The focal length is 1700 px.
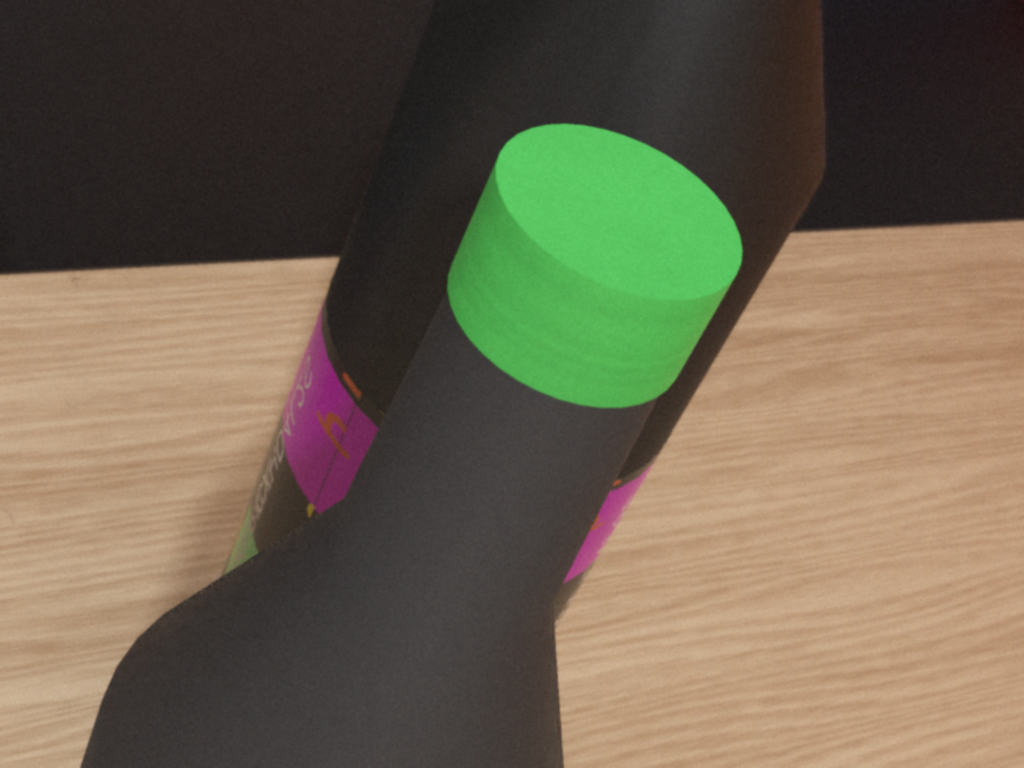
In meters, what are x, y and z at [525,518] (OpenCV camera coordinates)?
(0.002, 0.016, 0.205)

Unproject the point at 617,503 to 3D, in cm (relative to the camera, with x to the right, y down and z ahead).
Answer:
(2.4, 2.8, 39.4)

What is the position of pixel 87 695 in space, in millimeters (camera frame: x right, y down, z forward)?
(-119, 88, 477)

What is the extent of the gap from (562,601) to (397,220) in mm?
117

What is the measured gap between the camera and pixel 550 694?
0.242 m

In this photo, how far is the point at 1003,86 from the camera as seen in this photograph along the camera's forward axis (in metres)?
2.871

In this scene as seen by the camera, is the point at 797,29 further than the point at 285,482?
No

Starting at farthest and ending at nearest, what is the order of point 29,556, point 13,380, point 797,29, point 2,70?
point 2,70, point 13,380, point 29,556, point 797,29

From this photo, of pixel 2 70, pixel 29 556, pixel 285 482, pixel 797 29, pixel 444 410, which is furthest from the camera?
pixel 2 70

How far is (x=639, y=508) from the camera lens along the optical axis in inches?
24.07

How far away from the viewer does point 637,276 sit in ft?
0.602

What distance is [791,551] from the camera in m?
0.623

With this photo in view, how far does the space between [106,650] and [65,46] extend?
52.0 cm

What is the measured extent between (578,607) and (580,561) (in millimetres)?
164

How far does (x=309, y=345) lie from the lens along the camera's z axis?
0.400 metres

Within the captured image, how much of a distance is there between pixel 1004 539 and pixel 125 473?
34.7 cm

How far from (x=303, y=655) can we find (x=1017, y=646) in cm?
46.2

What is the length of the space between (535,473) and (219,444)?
1.232 feet

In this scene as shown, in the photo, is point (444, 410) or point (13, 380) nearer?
point (444, 410)

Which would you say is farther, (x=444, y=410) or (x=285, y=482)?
(x=285, y=482)

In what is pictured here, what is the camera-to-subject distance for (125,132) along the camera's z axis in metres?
0.985

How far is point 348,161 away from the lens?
1.084 meters

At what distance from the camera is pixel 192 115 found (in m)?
0.998
